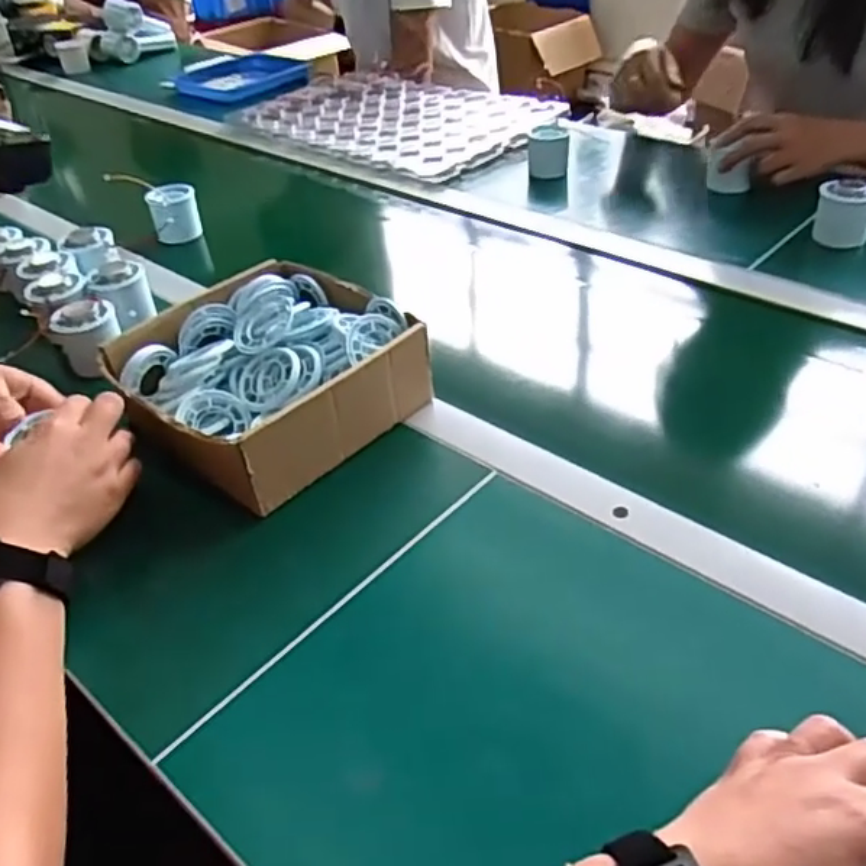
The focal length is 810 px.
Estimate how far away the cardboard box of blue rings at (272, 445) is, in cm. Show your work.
Endpoints: (188, 466), (411, 315)
Real span ≈ 22.1 cm
Apparent span = sqrt((411 - 188)^2 + (466 - 315)^2) = 269 px
Distance = focal length * real span / apparent span = 810 * 22.1 / 269 = 66.5 cm
